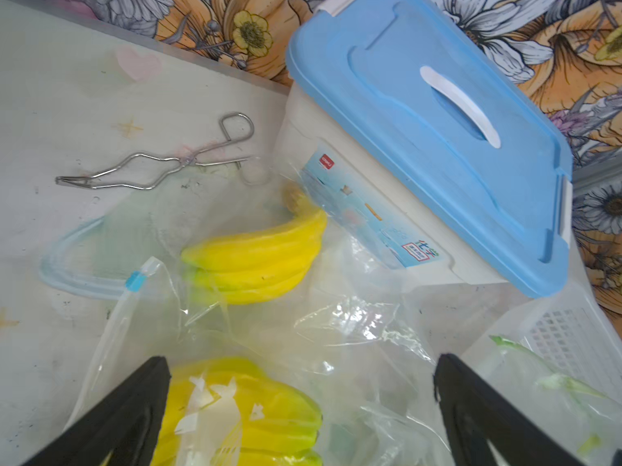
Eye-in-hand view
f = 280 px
[INFO] end effector to the box lid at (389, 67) axial (m): 0.235
[INFO] sideways alignment to the box lid (m): 0.080 to the right
